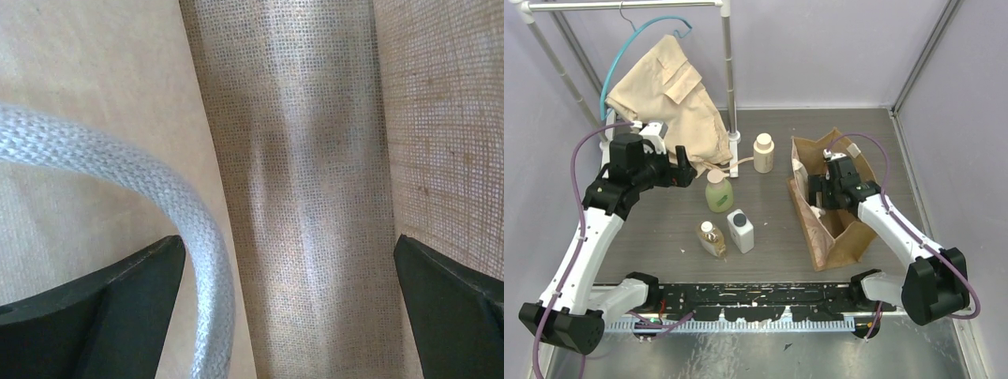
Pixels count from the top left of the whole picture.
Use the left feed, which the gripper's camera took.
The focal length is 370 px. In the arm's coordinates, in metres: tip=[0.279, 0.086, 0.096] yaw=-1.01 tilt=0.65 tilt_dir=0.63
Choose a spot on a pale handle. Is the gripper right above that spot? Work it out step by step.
Pale handle: at (140, 173)
Where the gripper would land: (297, 198)
Gap right in the image ≈ -0.047 m
Gap up in the image ≈ 0.033 m
Image right, in the arm's axes = (cos(yaw), sin(yaw)) = (cos(-1.01), sin(-1.01)) = (0.532, -0.847)
Image up, in the arm's axes = (-sin(yaw), cos(yaw)) = (0.847, 0.532)
Move = gap right × image right + gap up × image up = -0.047 × (0.532, -0.847) + 0.033 × (0.847, 0.532) = (0.003, 0.057) m
Target = tip + move = (0.279, 0.086) + (0.003, 0.057) = (0.282, 0.143) m
Length of the move = √(0.003² + 0.057²) = 0.057 m
Lined up (within 0.02 m)? 0.057 ≥ 0.02, so no
